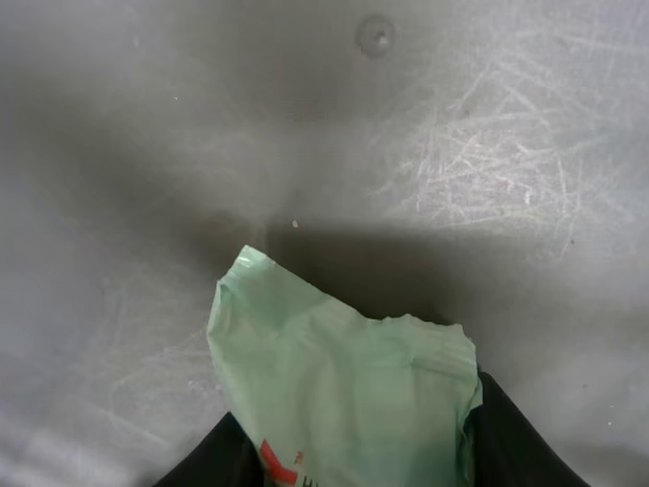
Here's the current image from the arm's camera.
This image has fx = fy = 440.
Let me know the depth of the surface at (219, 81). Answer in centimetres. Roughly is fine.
8cm.

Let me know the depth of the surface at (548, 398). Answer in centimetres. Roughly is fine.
9cm.

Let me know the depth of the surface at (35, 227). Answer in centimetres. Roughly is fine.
9cm.

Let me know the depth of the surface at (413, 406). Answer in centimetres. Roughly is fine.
7cm.

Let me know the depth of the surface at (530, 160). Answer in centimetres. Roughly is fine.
8cm.

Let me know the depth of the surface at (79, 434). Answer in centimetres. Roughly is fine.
11cm.

